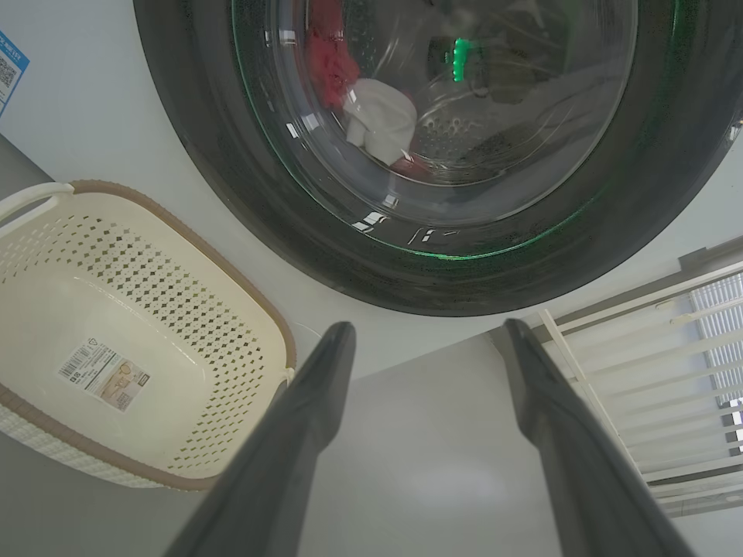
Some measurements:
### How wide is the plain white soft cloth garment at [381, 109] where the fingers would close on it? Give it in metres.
0.085 m

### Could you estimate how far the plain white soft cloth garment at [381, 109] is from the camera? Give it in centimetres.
42.3 cm

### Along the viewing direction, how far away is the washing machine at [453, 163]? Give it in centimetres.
44.4 cm

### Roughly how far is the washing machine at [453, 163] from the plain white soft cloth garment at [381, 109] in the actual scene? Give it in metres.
0.101 m

